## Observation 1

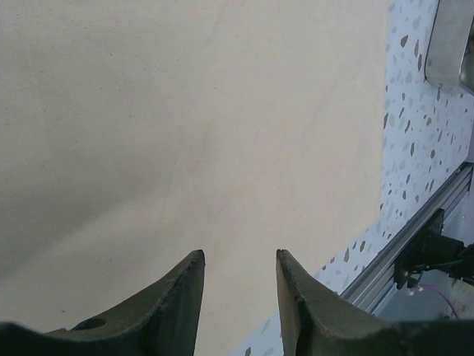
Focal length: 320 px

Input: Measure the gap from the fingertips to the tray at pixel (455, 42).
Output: around 41.9 cm
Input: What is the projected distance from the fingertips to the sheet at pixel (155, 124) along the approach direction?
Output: around 7.1 cm
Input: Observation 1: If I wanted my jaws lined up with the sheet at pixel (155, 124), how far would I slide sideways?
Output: 4.9 cm left
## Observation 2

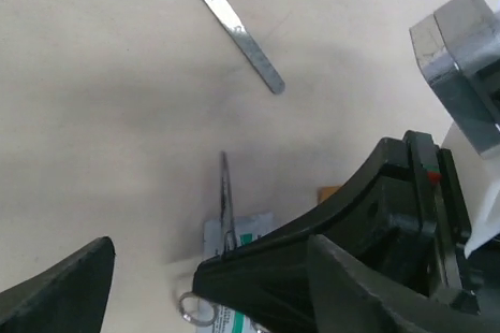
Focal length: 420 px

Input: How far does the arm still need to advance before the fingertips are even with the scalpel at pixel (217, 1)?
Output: around 12.6 cm
